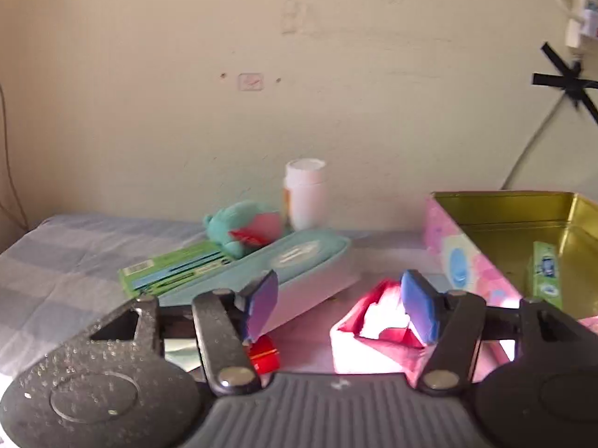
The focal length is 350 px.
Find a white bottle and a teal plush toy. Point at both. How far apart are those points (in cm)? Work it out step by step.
White bottle: pixel (306, 195), depth: about 37.4 cm
Teal plush toy: pixel (242, 230), depth: about 36.0 cm
Difference in the image plane: about 7.7 cm
Depth difference = 37.4 - 36.0 = 1.4 cm
Distance = sqrt(difference in the image plane^2 + depth difference^2) = sqrt(7.7^2 + 1.4^2) = 7.8 cm
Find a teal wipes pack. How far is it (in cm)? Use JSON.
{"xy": [296, 274], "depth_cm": 29.4}
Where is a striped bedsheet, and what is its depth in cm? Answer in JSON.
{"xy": [44, 269], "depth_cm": 34.2}
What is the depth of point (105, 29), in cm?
38.2
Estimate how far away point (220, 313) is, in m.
0.088
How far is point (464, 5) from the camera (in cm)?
40.1
